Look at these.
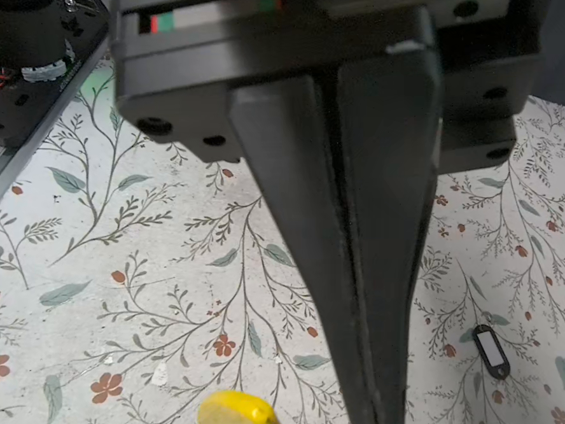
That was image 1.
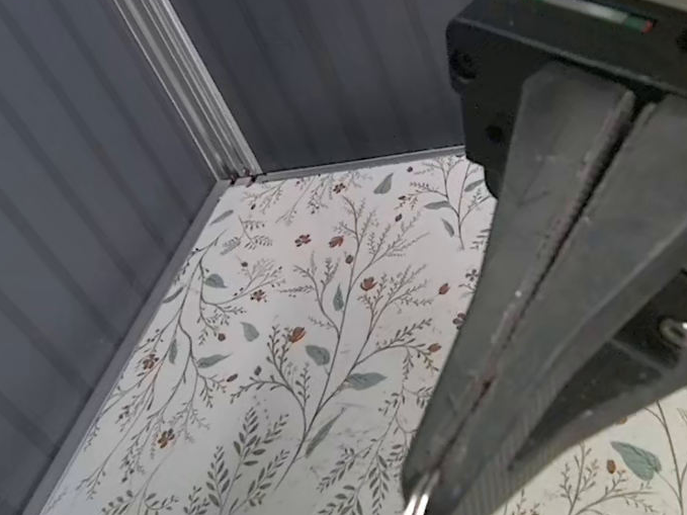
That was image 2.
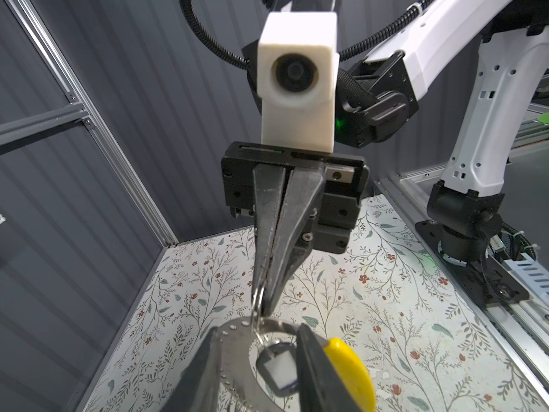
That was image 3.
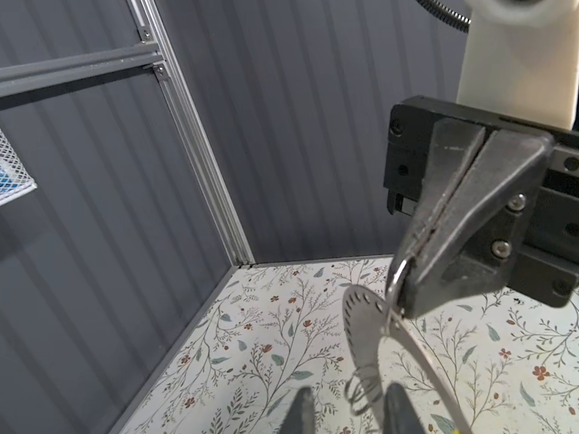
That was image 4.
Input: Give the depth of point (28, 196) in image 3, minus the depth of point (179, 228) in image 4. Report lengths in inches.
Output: -14 inches
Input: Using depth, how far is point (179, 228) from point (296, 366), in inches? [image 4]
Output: 14 inches
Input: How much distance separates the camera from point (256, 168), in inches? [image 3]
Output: 6 inches
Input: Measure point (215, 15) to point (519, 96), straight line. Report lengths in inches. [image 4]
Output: 26 inches
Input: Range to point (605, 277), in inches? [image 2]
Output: 4 inches
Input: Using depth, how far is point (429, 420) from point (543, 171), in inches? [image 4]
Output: 15 inches
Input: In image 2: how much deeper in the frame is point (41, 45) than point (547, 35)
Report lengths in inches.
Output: 21 inches
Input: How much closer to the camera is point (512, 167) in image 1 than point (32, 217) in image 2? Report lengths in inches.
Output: 5 inches
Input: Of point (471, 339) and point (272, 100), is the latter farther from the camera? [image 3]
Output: no
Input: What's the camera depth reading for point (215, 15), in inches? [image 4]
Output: 27 inches
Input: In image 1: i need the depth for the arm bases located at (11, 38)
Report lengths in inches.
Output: 17 inches
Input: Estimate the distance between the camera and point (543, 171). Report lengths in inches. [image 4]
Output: 5 inches
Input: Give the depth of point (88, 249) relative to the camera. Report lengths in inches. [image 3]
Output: 21 inches
